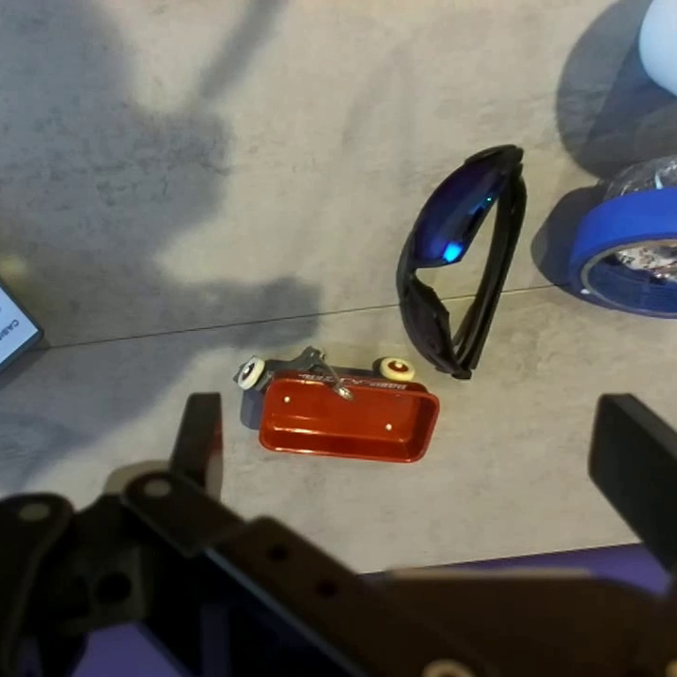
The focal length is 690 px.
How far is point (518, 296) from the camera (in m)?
0.405
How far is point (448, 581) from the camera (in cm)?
9.6
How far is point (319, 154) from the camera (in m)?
0.359
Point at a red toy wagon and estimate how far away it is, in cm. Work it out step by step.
Location: (338, 412)
Edge pixels: (264, 396), (438, 412)
Size in the image = √((438 - 264)² + (412 - 396)²) = 175 px
Actual size ≈ 10.2 cm
Depth = focal length · actual size / size in the image = 690 · 10.2 / 175 = 40.2 cm
